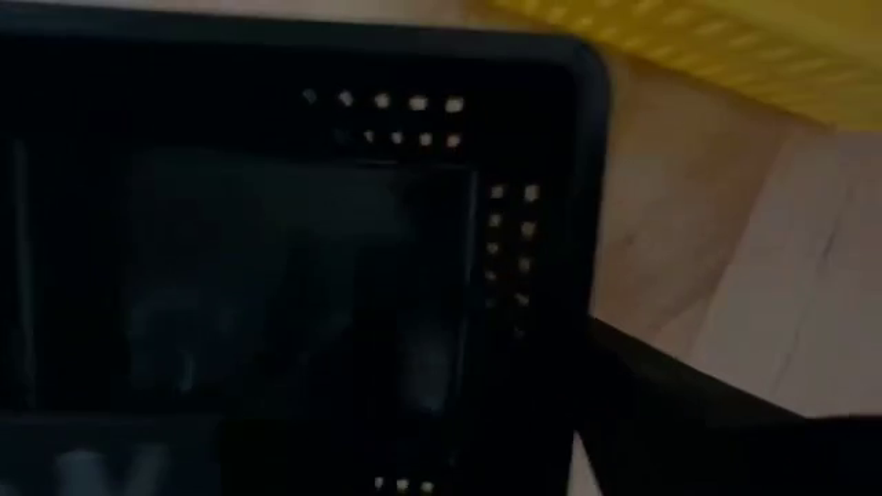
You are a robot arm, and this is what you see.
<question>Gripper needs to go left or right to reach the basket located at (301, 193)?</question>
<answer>Left, no doubt.</answer>
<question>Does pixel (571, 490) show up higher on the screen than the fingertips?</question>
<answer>No.</answer>
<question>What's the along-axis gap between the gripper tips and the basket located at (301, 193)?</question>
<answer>I'd say 29 millimetres.</answer>
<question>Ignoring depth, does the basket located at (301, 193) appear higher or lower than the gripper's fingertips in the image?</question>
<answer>In the image, the basket located at (301, 193) appears higher than the gripper's fingertips.</answer>
